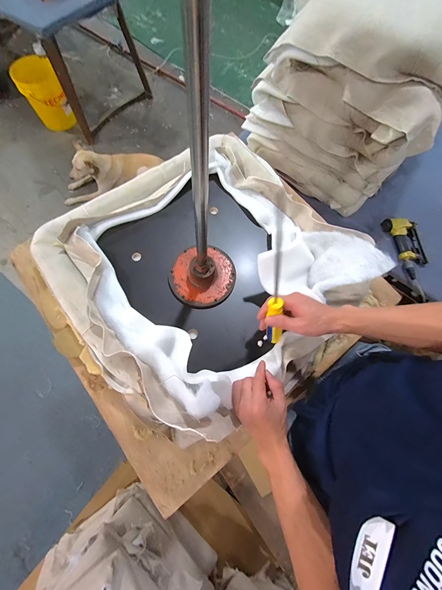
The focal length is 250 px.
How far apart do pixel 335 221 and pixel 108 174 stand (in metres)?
1.553

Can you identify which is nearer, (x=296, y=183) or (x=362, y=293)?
(x=362, y=293)

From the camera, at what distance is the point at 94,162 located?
68.16 inches

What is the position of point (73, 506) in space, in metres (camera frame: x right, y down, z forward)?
(-0.746, 1.071, 1.288)

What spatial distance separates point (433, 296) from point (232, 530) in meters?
1.358

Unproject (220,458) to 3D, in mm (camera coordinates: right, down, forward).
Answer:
(-2, 326, 510)

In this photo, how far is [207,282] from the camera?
0.553 metres

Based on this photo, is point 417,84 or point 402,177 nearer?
point 417,84

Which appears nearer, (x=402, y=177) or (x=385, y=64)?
(x=385, y=64)

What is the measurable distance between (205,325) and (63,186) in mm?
2082

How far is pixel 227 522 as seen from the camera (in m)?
1.215

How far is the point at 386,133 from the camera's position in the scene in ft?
2.315

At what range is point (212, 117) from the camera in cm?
239.1

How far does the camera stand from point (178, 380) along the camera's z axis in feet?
1.214

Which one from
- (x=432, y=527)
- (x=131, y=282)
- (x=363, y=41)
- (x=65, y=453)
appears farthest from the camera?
(x=65, y=453)

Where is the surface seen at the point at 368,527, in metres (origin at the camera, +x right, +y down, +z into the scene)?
(0.113, 0.177, 0.194)

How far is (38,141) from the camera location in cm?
196.6

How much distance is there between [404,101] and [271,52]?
1.290ft

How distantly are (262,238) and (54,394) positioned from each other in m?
1.514

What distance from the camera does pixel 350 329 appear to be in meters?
0.401

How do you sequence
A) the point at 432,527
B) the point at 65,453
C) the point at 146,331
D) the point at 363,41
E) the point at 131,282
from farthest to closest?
1. the point at 65,453
2. the point at 363,41
3. the point at 131,282
4. the point at 146,331
5. the point at 432,527

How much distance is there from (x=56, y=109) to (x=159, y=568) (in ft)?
9.064

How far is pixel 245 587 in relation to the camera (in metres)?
0.930
